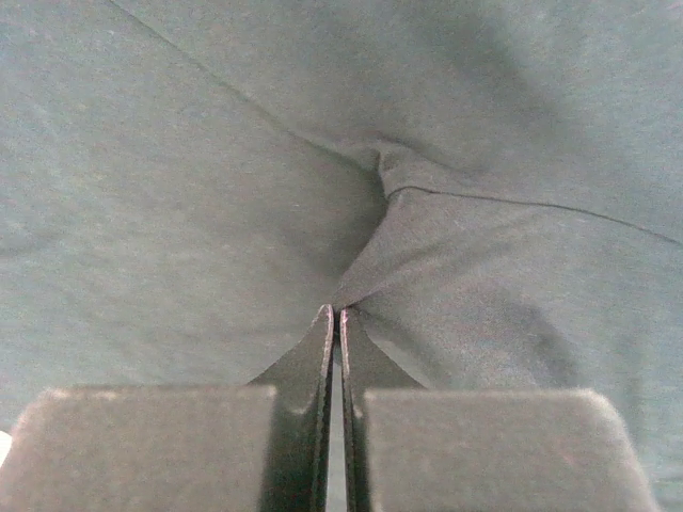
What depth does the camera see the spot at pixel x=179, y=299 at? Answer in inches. Roughly 8.0in.
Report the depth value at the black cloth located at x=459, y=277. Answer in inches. The depth is 6.7in.
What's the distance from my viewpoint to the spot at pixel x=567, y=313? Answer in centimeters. Roughly 16.8cm from the viewpoint.
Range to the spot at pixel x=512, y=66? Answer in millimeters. Estimated at 141mm.
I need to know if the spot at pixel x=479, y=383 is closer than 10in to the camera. yes
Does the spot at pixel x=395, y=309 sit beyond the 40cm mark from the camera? no
